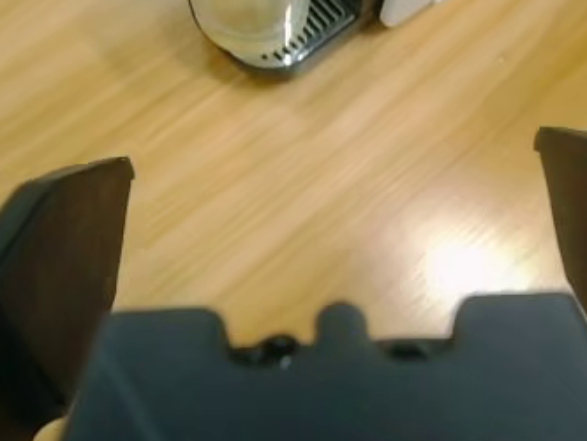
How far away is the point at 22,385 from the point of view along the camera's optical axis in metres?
0.09

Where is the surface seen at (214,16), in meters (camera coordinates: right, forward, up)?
(-0.040, 0.265, 0.104)

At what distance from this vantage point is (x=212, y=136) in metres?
0.31

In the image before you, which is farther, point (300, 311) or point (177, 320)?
point (300, 311)

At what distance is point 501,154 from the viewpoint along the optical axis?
1.039 feet

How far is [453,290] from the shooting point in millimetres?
295

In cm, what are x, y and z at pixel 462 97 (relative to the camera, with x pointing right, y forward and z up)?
(10.8, 32.4, 7.8)

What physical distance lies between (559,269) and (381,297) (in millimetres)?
110

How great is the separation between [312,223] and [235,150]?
0.06m

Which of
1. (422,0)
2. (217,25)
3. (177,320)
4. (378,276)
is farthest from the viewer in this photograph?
(422,0)

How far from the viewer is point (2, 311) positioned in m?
0.08

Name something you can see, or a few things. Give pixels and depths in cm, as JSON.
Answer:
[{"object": "coffee", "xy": [247, 23], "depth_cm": 26.5}]

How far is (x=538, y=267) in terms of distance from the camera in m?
0.30

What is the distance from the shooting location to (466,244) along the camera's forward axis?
302mm

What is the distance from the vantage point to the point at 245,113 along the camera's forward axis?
1.025ft

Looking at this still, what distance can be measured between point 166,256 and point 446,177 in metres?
0.17

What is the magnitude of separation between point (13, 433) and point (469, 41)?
1.089 ft

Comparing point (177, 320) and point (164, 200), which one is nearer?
point (177, 320)
